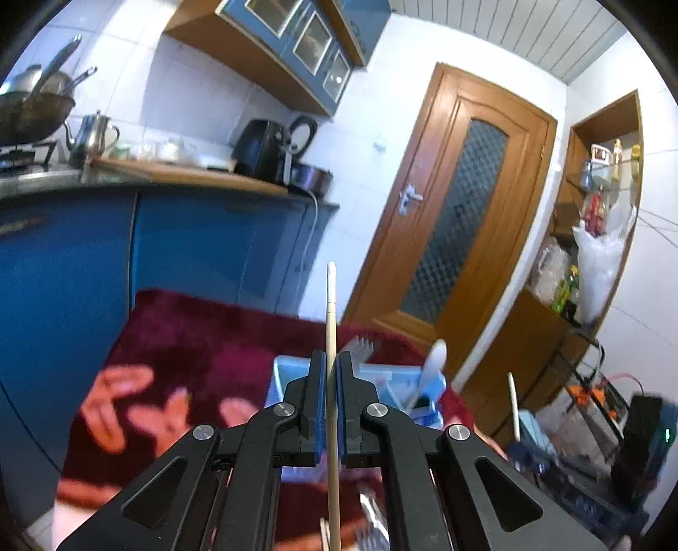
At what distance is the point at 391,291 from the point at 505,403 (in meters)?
0.905

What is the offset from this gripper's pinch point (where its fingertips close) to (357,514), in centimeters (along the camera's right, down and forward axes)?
(2.5, 18.7, 5.7)

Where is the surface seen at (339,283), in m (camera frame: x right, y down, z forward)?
(0.037, -0.040, 1.639)

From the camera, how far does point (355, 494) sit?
21.1cm

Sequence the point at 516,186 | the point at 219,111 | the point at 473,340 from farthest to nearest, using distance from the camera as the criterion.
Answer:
the point at 473,340 > the point at 516,186 > the point at 219,111

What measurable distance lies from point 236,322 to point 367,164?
1310mm

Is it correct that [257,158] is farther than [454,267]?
No

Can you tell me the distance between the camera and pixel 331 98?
1210mm

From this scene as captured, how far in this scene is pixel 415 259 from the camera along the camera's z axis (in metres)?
1.445

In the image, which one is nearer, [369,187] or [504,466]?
[504,466]

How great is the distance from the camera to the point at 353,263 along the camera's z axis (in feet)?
5.185

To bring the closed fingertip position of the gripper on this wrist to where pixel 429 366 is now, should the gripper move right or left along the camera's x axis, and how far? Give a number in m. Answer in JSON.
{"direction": "right", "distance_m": 0.107}

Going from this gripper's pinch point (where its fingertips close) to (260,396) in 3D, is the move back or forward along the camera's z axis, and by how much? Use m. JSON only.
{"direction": "forward", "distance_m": 0.172}

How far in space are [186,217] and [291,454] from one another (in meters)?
0.612

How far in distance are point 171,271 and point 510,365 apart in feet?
4.659

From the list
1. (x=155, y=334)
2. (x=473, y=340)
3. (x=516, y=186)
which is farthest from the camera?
(x=473, y=340)

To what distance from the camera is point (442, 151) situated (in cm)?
123.7

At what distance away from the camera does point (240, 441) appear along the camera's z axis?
67 millimetres

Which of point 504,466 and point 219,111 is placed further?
point 219,111

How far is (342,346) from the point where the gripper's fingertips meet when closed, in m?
0.359

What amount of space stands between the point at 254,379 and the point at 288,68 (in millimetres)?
1138

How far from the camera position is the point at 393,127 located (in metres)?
1.296

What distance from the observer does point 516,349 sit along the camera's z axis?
40.91 inches

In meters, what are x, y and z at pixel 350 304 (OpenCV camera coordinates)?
(0.108, 0.092, 1.620)

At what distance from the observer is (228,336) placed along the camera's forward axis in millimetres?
386

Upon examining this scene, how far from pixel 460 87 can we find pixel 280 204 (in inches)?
52.21

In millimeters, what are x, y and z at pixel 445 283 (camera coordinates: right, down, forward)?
(662, -40, 1440)
